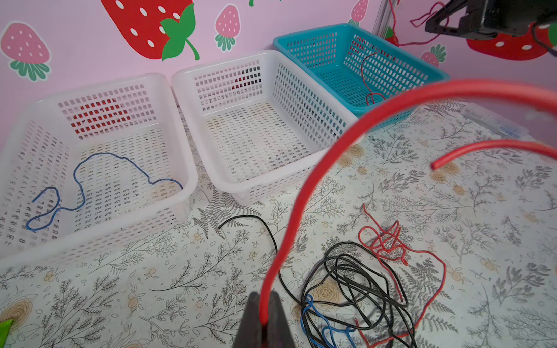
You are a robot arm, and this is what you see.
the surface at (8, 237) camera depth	10.7 inches
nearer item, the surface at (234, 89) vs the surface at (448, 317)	the surface at (448, 317)
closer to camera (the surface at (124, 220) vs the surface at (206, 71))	the surface at (124, 220)
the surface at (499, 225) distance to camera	15.8 inches
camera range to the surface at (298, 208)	2.9 inches
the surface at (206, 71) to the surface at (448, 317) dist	23.2 inches
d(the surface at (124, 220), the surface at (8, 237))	6.5 inches
